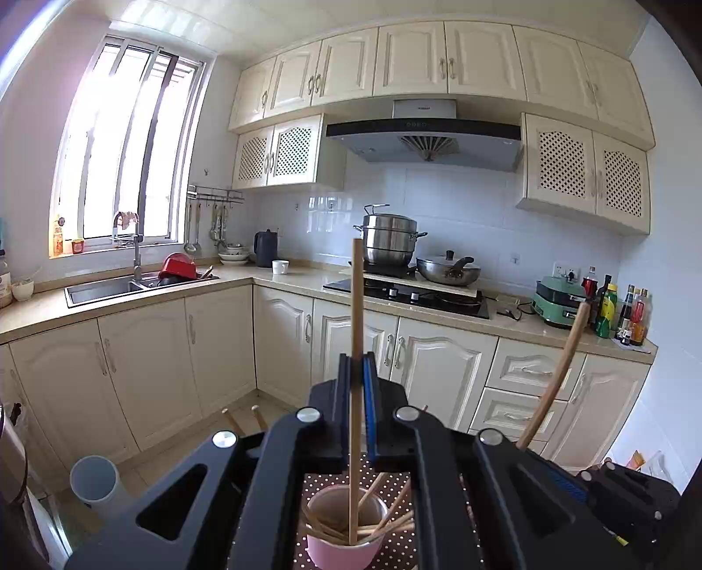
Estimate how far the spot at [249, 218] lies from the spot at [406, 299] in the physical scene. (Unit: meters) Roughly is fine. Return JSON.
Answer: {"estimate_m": 1.4}
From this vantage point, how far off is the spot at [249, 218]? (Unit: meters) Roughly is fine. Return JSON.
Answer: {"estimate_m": 1.9}
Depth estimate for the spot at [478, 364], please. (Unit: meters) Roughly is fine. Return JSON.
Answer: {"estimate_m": 0.9}
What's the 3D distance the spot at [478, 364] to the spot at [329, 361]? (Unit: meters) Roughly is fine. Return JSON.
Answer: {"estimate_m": 0.7}
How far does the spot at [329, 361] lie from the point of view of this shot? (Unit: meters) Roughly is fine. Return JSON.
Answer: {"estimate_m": 1.3}
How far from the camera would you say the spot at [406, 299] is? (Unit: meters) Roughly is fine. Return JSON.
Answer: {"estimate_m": 1.1}
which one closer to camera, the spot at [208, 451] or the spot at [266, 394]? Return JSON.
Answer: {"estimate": "spot at [208, 451]"}
